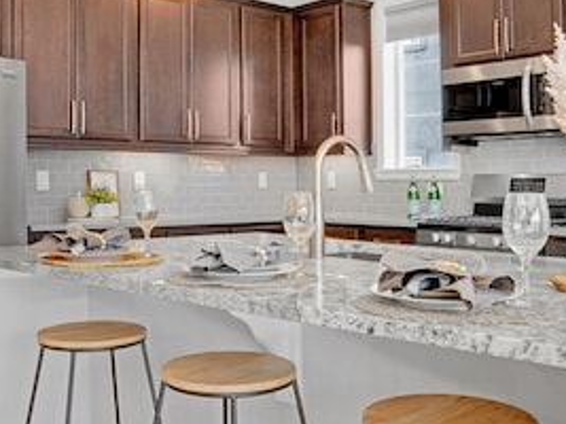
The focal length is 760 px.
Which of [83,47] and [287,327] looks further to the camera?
[83,47]

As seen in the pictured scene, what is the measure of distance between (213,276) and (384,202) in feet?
12.7

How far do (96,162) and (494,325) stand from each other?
4124 mm

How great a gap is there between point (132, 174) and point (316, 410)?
346 cm

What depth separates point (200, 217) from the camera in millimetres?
5451

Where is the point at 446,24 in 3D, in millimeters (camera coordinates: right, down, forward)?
(971, -1122, 4549)

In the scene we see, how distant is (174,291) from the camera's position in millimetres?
1593

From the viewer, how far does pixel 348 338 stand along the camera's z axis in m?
1.86

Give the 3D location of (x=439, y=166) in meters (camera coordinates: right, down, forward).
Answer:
(1.05, -0.31, 5.13)

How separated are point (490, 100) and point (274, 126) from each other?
1721mm

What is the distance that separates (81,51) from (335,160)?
83.3 inches

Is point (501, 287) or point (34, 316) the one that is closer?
point (501, 287)

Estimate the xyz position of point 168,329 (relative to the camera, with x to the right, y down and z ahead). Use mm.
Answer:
(-363, 371, 2382)

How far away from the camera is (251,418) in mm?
2137

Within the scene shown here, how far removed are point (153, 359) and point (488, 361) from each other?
1.21 m

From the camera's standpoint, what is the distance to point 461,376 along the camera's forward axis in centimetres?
165

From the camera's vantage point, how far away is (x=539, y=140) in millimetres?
4521

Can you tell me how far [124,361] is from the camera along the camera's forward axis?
8.40 feet

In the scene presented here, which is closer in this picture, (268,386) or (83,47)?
(268,386)

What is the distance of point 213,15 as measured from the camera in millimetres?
5170

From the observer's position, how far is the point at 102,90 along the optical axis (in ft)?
14.9

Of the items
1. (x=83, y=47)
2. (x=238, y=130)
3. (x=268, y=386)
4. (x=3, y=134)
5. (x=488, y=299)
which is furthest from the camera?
(x=238, y=130)

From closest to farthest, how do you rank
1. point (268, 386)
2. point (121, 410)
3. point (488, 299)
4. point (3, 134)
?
1. point (488, 299)
2. point (268, 386)
3. point (121, 410)
4. point (3, 134)
